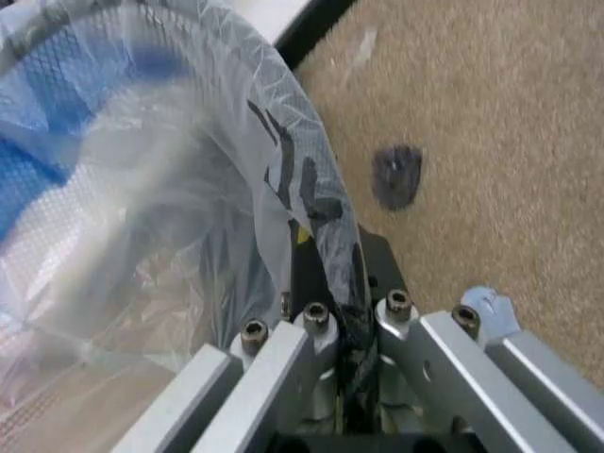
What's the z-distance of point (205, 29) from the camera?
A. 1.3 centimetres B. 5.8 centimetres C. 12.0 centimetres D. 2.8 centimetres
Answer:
C
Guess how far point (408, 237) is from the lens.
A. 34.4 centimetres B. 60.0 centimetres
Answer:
A
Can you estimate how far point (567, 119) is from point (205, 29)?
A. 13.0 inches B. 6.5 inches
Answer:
A
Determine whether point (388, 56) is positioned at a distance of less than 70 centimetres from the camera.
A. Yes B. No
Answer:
A
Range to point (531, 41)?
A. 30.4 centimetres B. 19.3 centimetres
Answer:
A
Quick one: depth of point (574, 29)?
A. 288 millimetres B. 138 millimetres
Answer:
A
